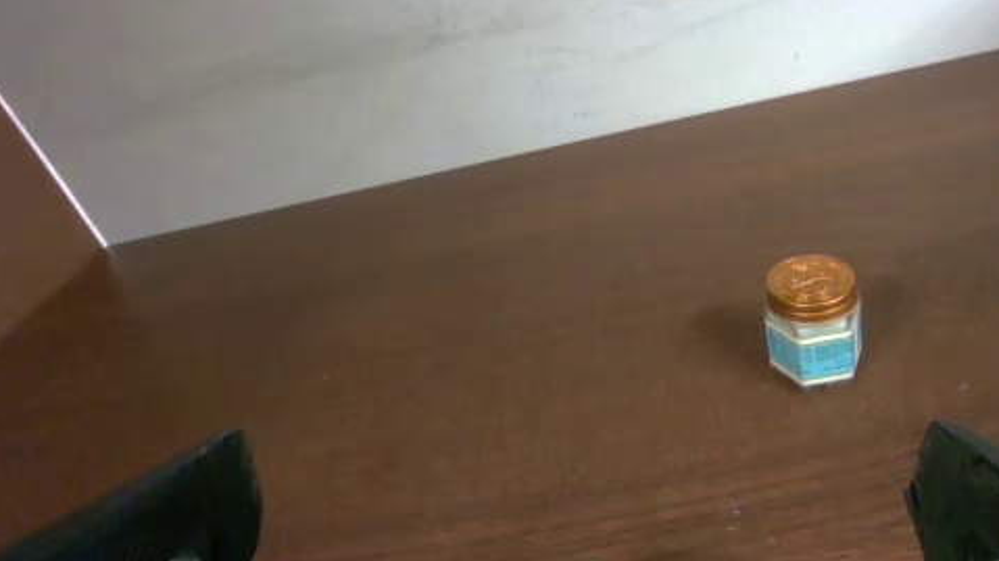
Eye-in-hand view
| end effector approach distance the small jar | 18 centimeters. |
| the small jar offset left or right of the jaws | Right by 10 centimeters. |
